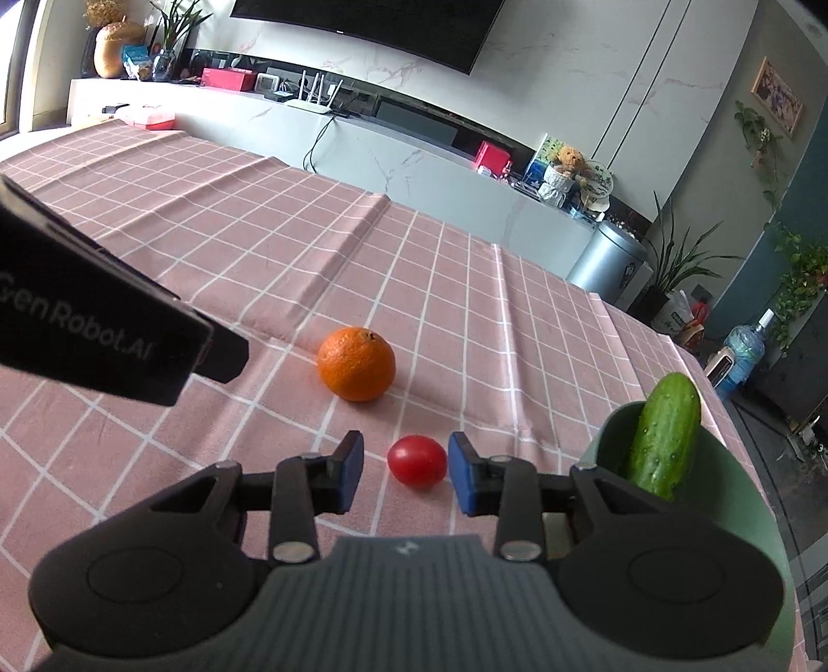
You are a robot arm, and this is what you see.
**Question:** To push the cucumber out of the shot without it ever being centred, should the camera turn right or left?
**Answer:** Left

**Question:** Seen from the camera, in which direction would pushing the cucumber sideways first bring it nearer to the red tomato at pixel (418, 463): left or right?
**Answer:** Left

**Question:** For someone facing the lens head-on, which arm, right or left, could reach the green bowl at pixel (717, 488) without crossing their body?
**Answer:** Left

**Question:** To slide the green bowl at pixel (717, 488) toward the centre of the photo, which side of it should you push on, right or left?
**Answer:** Right

